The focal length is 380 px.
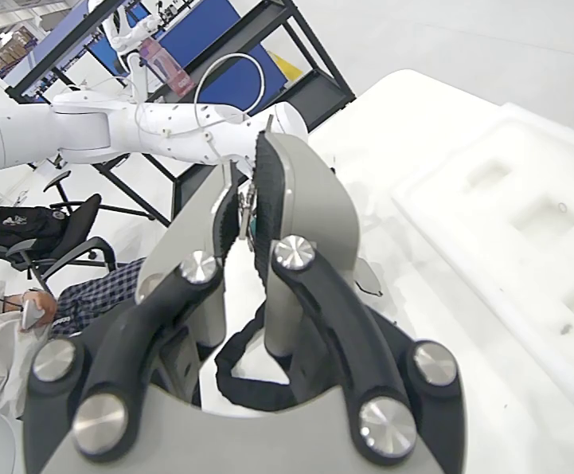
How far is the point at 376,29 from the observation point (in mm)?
2294

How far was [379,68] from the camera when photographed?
200.4 cm

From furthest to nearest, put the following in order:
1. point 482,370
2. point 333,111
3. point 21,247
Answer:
1. point 21,247
2. point 333,111
3. point 482,370

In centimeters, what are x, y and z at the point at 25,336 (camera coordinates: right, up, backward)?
(-62.6, -24.1, -91.8)

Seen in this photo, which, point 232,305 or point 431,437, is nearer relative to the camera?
point 431,437

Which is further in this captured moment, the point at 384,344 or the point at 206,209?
the point at 206,209

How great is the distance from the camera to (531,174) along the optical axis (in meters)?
0.437

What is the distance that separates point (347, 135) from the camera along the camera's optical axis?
728mm

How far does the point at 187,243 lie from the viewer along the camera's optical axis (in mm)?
94

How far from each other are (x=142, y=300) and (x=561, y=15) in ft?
6.565

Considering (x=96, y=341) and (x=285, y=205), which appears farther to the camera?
(x=285, y=205)

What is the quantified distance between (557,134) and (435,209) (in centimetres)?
15.9

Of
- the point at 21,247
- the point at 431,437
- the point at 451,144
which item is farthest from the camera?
the point at 21,247

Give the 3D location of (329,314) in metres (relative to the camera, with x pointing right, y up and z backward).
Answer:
(0.008, -0.014, -0.078)

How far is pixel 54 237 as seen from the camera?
6.662 feet

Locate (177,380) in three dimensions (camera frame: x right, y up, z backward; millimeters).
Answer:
(-23, -29, -84)

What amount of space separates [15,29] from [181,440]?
6.906 meters

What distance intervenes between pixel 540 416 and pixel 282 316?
365 millimetres

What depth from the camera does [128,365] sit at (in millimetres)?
68

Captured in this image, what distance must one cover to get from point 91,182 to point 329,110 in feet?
9.374

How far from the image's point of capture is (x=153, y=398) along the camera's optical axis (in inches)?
2.67

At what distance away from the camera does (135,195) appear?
130.7cm

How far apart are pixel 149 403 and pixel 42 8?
684.6 cm
